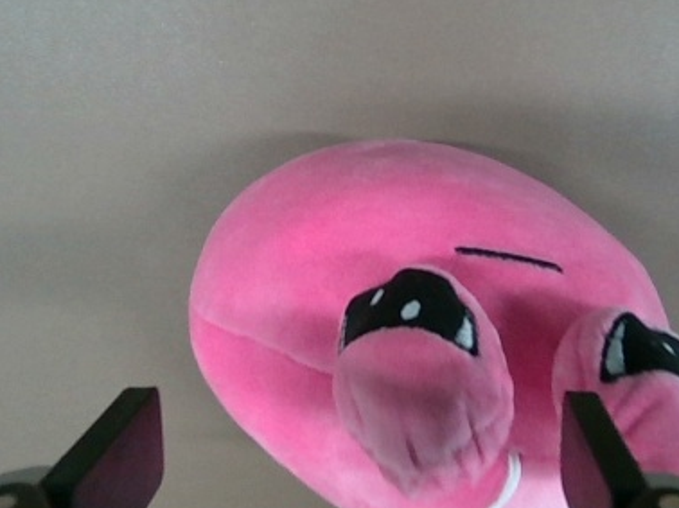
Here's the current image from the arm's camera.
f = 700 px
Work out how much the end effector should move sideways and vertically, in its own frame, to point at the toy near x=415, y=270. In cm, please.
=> right by 1.3 cm; up by 3.1 cm
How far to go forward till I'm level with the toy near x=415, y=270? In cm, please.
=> 3.4 cm
